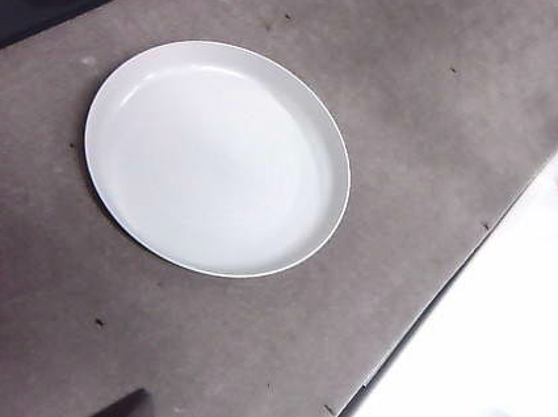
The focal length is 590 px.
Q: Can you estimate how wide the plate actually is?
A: 186 millimetres
